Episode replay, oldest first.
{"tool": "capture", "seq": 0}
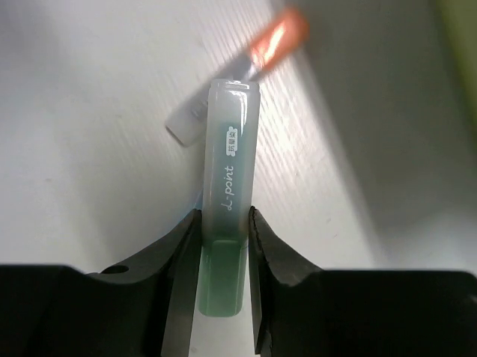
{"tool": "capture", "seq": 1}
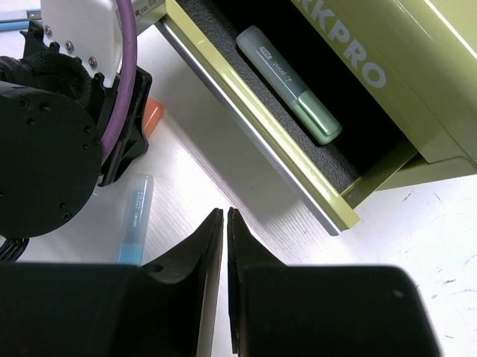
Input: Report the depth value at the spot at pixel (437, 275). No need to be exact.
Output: 13in
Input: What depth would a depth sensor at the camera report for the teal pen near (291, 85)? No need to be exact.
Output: 10in
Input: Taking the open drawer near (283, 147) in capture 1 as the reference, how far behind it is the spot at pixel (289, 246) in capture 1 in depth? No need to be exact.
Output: 5in
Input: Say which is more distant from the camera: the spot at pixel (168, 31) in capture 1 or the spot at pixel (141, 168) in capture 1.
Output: the spot at pixel (141, 168) in capture 1
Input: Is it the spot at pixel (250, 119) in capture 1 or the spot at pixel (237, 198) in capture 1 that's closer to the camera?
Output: the spot at pixel (250, 119) in capture 1
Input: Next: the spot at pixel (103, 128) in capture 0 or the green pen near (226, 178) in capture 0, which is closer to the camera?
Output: the green pen near (226, 178) in capture 0
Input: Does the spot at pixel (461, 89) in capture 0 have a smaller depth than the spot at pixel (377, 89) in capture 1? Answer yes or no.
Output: no
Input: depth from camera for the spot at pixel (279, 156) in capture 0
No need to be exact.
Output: 9in
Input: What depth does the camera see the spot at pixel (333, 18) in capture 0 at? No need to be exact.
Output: 8in
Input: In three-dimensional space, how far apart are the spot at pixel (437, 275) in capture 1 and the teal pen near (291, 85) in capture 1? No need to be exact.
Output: 11in
